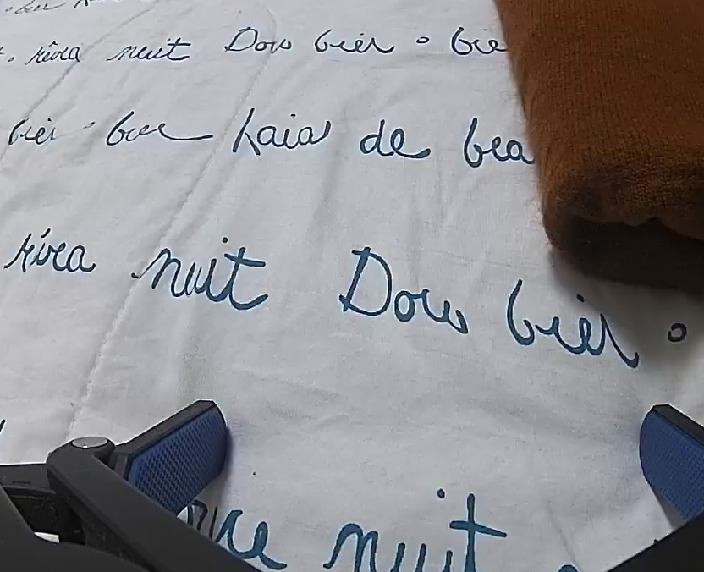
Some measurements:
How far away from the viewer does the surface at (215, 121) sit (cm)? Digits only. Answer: 23.3
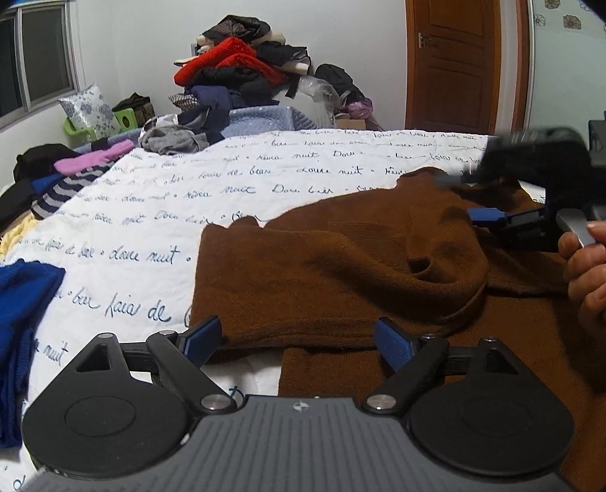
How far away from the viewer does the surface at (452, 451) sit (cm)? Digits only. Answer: 4.0
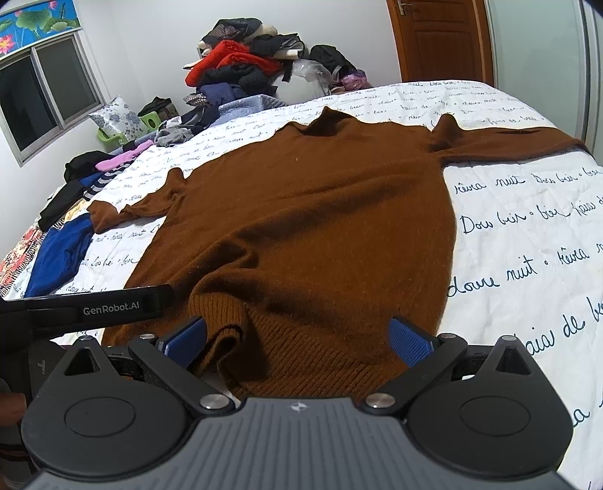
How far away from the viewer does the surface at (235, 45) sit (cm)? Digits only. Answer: 153.9
